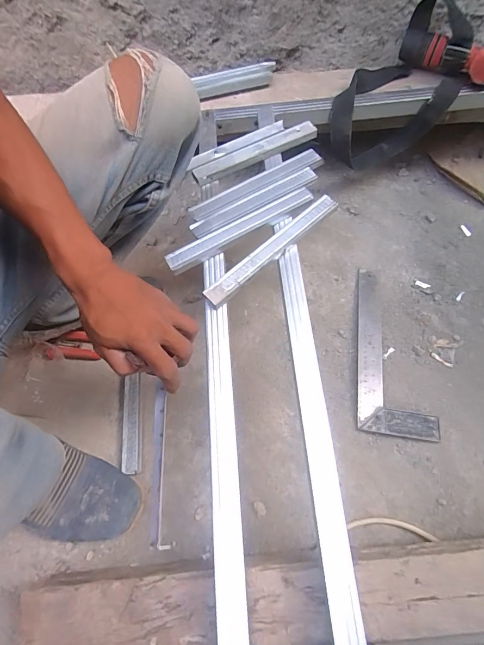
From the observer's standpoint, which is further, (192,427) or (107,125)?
(192,427)

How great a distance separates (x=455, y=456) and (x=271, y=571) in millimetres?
337

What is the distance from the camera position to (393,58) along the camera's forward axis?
70.2cm

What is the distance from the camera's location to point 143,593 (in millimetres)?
387

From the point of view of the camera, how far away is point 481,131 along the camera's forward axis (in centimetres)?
79.8

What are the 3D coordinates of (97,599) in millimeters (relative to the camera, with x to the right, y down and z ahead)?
(-150, 287, 387)

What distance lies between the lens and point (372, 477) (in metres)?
0.527

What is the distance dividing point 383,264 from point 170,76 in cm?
51.0

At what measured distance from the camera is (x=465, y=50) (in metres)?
0.647

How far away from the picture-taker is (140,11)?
2.128 feet

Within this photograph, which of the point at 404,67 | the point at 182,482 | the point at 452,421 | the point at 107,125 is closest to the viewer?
the point at 107,125

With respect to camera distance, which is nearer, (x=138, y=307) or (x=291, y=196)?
(x=138, y=307)

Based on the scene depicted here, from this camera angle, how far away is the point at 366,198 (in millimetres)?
753

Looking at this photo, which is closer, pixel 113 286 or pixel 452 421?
pixel 113 286

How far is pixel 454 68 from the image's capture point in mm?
668

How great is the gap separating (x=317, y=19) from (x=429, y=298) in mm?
590

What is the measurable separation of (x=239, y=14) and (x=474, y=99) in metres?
0.477

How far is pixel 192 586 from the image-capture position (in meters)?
0.386

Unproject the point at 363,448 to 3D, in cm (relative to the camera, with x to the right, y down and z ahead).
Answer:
(18.6, 19.1, 54.9)

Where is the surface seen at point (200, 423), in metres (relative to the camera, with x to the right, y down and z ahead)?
(-0.061, 0.150, 0.543)

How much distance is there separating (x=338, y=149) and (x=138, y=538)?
0.716 metres

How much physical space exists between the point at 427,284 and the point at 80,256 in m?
0.625

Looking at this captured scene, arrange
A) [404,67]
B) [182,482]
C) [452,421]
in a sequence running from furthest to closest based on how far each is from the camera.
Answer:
[404,67] → [452,421] → [182,482]
